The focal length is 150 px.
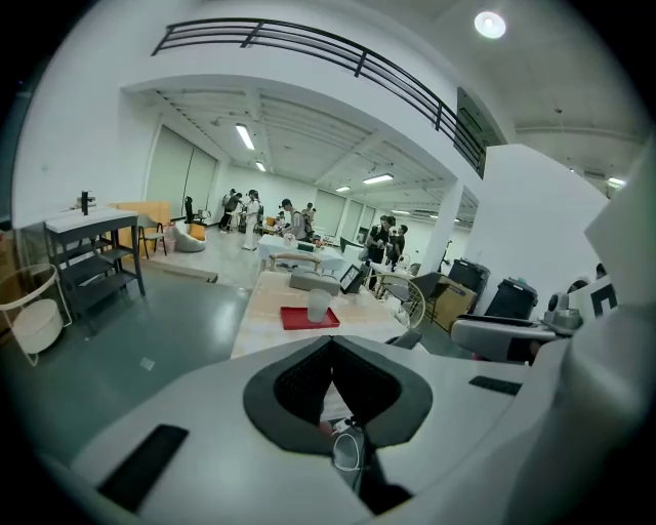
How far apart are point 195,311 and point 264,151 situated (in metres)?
4.307

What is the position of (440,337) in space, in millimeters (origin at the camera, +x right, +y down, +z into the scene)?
(1452, 1001, 1647)

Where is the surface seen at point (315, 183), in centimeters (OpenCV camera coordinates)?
(-47.6, -266.0, 487.7)

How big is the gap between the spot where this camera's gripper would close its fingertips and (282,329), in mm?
385

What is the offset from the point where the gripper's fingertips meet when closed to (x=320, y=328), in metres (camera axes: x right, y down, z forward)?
(-0.037, 0.167, 0.373)

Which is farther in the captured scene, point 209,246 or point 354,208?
point 354,208

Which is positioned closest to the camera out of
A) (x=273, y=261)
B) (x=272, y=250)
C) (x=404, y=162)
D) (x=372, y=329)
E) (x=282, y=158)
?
(x=372, y=329)

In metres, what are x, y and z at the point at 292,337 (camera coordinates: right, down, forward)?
(-0.105, 0.219, 0.410)

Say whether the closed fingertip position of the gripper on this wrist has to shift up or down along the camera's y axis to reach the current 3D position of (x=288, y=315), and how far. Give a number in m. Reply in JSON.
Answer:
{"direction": "down", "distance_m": 0.129}

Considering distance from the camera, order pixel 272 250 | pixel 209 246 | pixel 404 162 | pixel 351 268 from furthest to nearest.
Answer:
pixel 209 246, pixel 404 162, pixel 272 250, pixel 351 268

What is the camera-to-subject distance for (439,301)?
6.695 feet

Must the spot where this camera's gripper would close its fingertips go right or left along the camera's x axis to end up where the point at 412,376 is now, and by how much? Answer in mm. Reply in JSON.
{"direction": "right", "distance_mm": 29}

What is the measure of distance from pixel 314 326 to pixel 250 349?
205 mm

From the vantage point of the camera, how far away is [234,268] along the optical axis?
2629mm

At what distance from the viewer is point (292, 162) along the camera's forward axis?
4261 mm

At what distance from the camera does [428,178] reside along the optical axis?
9.794ft

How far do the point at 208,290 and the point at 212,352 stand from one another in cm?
83.6

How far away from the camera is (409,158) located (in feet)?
8.036

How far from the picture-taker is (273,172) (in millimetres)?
4504

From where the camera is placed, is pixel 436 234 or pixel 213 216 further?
pixel 213 216

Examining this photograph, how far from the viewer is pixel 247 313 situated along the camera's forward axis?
448 mm

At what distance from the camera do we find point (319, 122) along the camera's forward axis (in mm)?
2035

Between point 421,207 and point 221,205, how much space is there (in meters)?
6.701

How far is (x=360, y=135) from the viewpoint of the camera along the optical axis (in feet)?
7.209

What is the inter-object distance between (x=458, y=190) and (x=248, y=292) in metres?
3.556

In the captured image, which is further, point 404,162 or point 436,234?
point 404,162

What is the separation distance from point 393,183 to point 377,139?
249.7 cm
